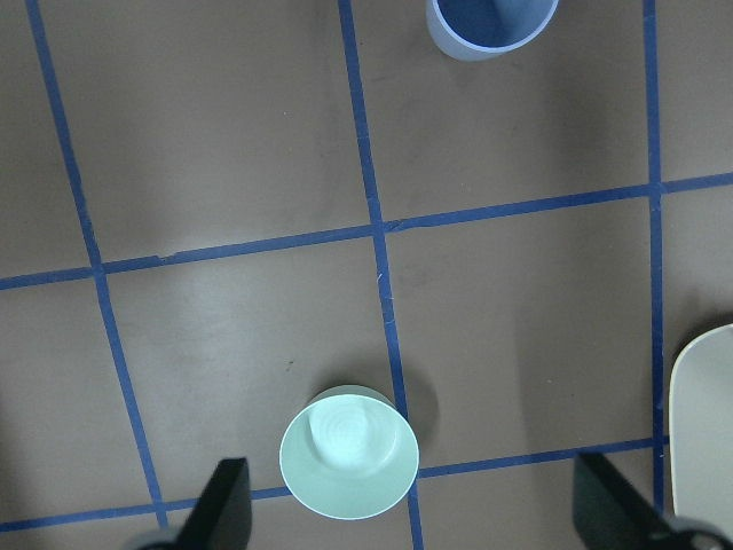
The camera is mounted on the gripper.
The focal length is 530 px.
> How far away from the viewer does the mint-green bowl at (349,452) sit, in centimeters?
around 49.8 cm
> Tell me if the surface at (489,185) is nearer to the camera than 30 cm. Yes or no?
no
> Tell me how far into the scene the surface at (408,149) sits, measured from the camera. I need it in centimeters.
around 43.7 cm
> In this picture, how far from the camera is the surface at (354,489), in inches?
around 19.3 in
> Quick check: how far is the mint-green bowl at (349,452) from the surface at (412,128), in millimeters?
around 297 mm
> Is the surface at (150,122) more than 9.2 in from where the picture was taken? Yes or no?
yes
